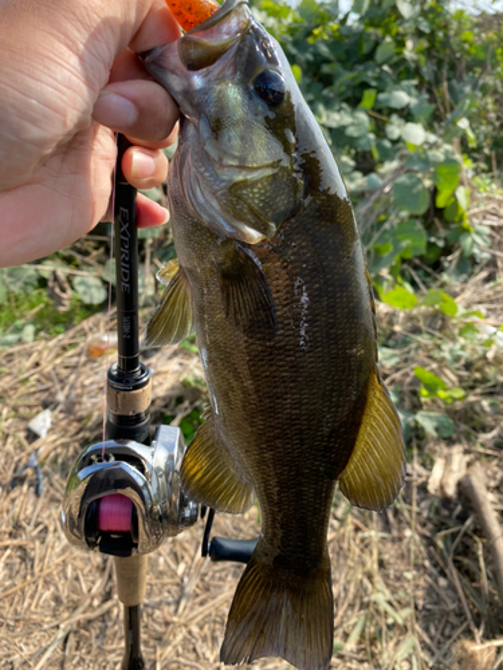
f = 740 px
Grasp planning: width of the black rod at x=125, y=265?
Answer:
0.9 centimeters.
